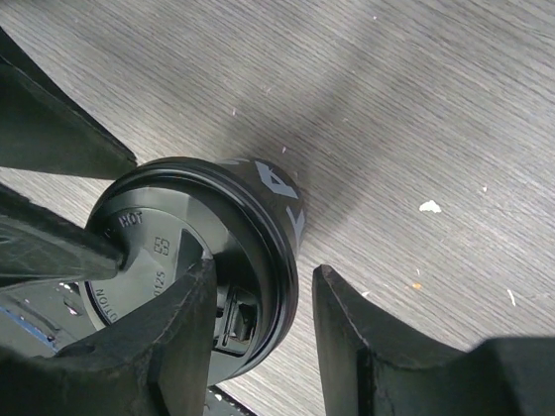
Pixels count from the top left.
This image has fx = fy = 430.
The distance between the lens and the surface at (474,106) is 20.5 centimeters.
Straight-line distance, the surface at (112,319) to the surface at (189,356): 8.0 centimeters.
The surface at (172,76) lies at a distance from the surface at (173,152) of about 4.3 centimeters.
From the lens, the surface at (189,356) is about 10.0 centimeters away.
